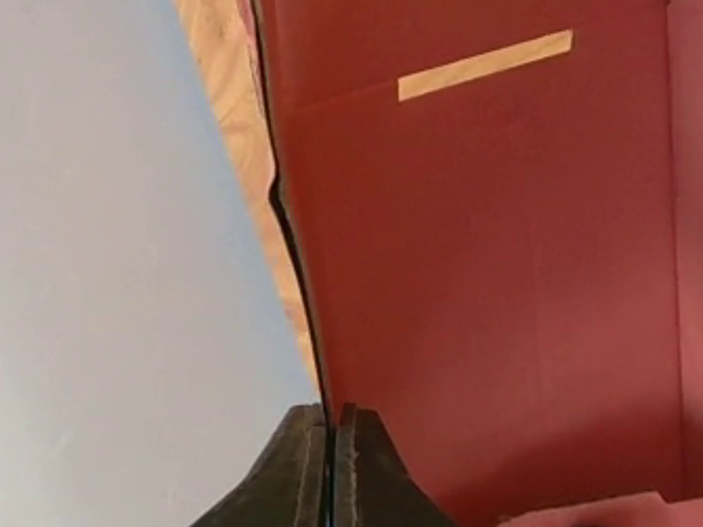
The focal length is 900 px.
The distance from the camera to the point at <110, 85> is 646 mm.
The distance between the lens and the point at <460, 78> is 147 mm.
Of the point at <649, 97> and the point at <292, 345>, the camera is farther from the point at <292, 345>.
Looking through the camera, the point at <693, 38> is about 155 mm away.
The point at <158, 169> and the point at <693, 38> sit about 533 mm from each other.
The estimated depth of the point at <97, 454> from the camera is 629 mm.
